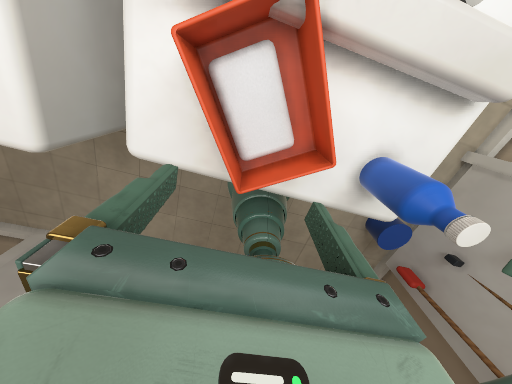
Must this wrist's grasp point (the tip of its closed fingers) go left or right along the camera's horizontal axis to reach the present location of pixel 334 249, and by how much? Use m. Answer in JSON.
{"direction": "right", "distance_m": 0.056}

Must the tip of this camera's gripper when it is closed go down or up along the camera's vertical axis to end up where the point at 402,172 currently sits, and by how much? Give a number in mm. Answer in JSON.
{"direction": "up", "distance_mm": 46}

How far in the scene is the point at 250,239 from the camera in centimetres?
81.4

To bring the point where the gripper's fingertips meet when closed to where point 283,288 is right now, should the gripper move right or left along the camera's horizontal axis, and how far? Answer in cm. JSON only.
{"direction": "right", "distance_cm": 1.6}

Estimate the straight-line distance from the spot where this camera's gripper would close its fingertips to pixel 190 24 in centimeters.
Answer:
29.1

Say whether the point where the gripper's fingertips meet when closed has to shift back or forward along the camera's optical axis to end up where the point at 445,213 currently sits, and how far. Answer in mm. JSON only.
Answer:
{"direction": "forward", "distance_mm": 170}

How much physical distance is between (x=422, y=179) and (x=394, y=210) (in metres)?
0.079

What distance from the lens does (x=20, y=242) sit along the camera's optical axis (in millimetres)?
1562

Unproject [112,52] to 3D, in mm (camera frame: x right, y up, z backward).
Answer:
(-469, 456, -605)

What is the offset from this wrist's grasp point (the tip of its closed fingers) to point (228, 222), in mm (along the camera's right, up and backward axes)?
(-250, -283, -1581)

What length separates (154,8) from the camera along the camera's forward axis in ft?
1.153

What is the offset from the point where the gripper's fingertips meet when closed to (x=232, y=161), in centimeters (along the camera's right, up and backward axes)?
(-4.6, 7.2, -27.0)

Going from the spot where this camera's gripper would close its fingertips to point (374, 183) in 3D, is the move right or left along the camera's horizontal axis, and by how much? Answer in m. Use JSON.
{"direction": "right", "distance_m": 0.300}

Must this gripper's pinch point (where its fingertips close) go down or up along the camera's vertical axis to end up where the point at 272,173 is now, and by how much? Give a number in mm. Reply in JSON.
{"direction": "up", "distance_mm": 46}

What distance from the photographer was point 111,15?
22.26 inches

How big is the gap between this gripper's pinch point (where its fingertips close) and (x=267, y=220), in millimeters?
755

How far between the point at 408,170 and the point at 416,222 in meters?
0.116

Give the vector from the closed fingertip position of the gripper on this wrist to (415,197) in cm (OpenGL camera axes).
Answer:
(31.5, -0.8, -20.4)

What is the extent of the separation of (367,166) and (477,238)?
0.251 meters

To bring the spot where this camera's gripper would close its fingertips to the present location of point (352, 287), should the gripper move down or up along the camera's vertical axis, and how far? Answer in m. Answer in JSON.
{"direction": "down", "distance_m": 0.032}
